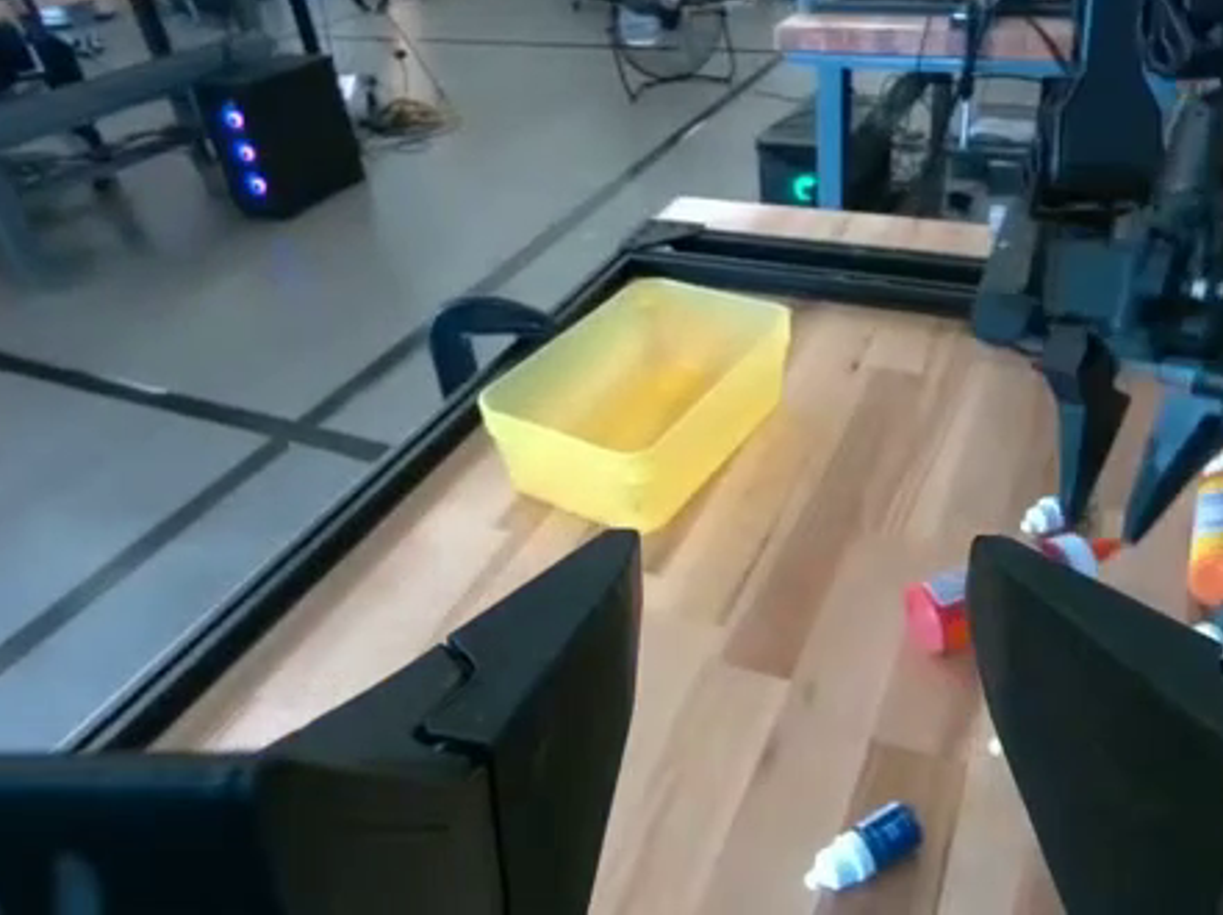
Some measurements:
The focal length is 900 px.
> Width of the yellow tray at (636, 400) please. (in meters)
0.209 meters.
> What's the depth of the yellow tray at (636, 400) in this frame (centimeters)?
65.1 centimeters.
